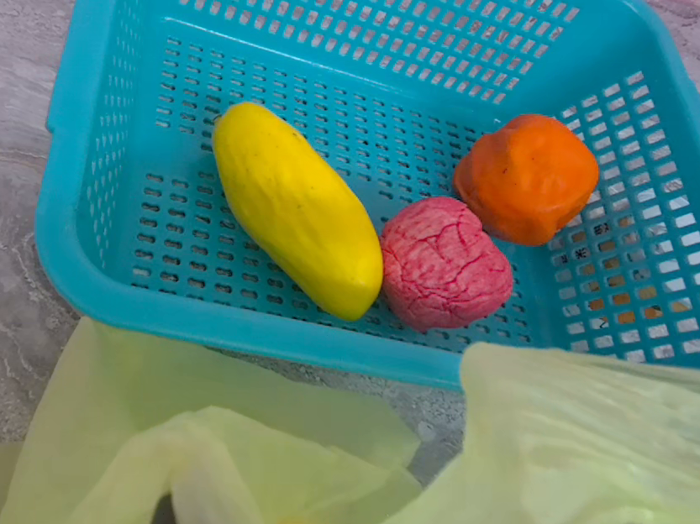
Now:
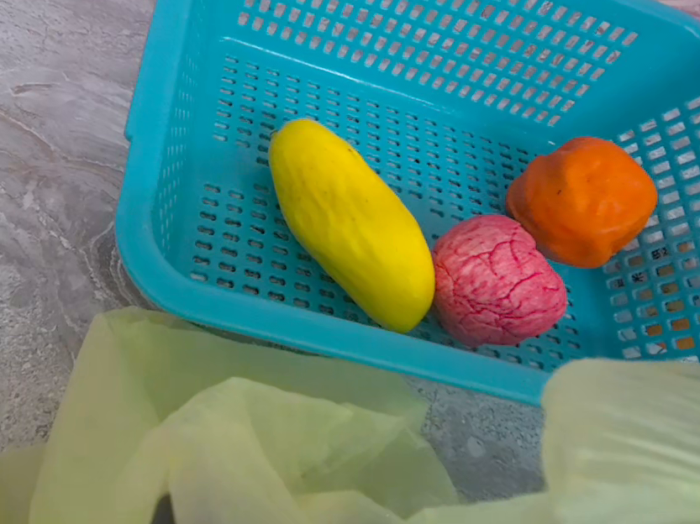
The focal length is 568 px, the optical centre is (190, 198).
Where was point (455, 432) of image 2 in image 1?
[406, 418]
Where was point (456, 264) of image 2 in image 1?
[404, 249]
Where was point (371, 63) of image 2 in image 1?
[318, 43]
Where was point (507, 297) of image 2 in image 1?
[455, 281]
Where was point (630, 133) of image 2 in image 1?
[573, 109]
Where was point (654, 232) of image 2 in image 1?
[596, 207]
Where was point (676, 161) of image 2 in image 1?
[617, 137]
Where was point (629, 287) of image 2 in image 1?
[573, 263]
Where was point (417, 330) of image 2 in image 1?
[366, 316]
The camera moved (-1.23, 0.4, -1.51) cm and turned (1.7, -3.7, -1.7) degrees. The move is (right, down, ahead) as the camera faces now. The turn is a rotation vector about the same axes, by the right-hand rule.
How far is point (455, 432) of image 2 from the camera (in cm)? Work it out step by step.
Match in image 1: (406, 418)
Lens distortion: small, but non-square pixels can throw off triangulation
Depth ≈ 31.5 cm
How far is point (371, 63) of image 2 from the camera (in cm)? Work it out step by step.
Match in image 1: (318, 43)
Lens distortion: small, but non-square pixels can throw off triangulation
Depth ≈ 40.7 cm
